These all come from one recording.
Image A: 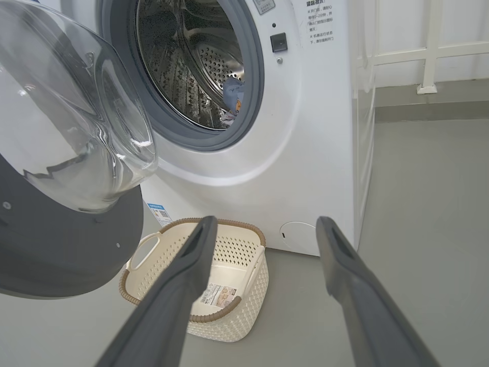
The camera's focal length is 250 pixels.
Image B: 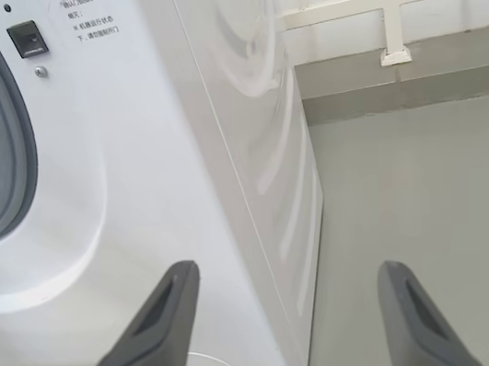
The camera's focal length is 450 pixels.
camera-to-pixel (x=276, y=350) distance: 43.8 cm
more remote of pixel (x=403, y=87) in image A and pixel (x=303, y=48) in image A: pixel (x=403, y=87) in image A
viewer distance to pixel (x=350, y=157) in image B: 91.0 cm
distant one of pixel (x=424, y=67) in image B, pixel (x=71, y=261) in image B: pixel (x=424, y=67) in image B
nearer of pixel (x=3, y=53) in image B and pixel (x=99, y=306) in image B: pixel (x=3, y=53) in image B
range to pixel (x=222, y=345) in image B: 44.7 cm
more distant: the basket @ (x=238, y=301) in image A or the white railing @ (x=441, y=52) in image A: the white railing
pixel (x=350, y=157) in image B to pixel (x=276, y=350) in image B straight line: 55.1 cm
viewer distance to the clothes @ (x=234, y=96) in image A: 54.3 cm
